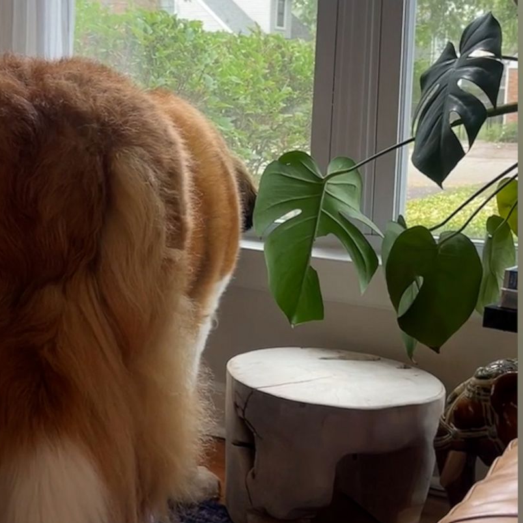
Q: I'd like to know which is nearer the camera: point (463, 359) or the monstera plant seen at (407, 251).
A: the monstera plant seen at (407, 251)
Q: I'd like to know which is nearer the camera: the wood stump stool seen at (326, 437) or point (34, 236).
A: point (34, 236)
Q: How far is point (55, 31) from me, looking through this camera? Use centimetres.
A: 362.9 centimetres
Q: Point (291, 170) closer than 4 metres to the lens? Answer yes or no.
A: yes
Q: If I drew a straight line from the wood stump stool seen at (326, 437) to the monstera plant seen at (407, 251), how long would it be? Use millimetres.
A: 495 millimetres
